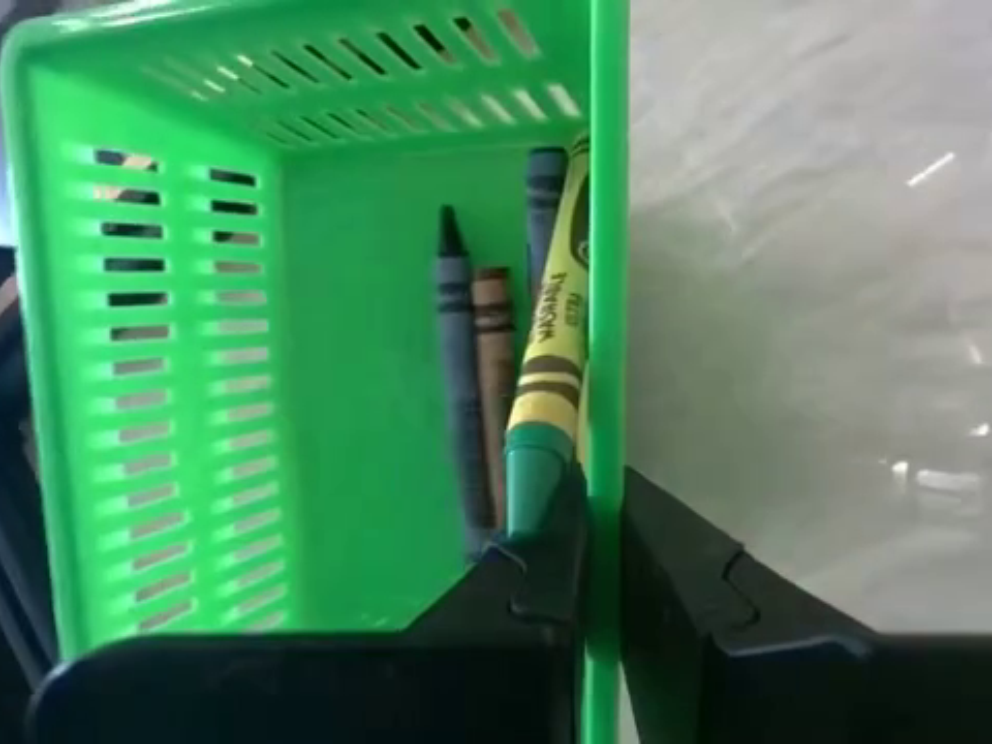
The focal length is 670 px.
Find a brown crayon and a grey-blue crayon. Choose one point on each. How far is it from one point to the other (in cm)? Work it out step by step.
Brown crayon: pixel (497, 358), depth ≈ 16.0 cm
Grey-blue crayon: pixel (546, 164), depth ≈ 14.5 cm
Offset across the image ≈ 4.3 cm
Depth offset = 16.0 - 14.5 = 1.5 cm
Distance = √(offset across the image² + depth offset²) = √(4.3² + 1.5²) = 4.6 cm
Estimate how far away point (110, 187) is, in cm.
14.0
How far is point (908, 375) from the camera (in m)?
0.145
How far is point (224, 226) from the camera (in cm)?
16.7
